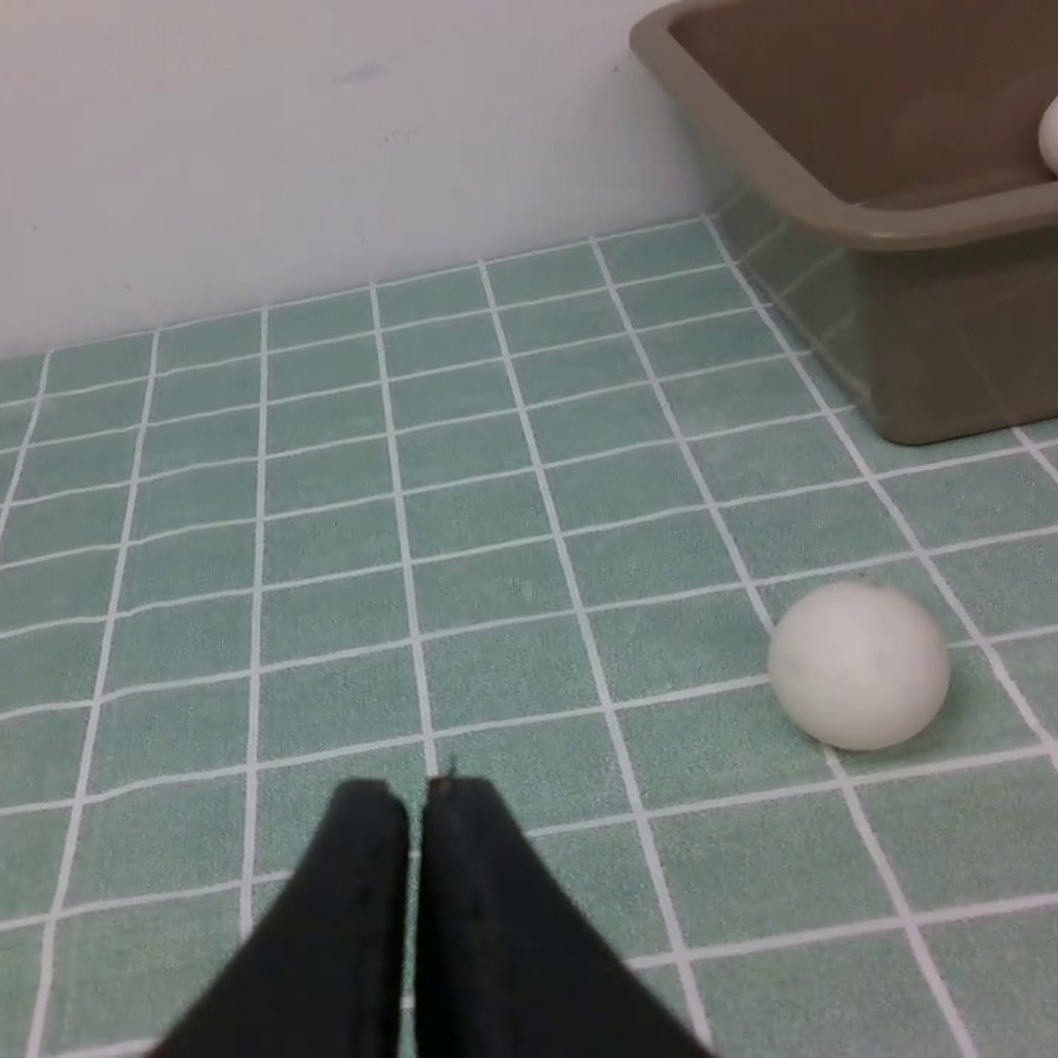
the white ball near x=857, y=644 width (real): 4.0 centimetres
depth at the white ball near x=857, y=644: 30.4 centimetres
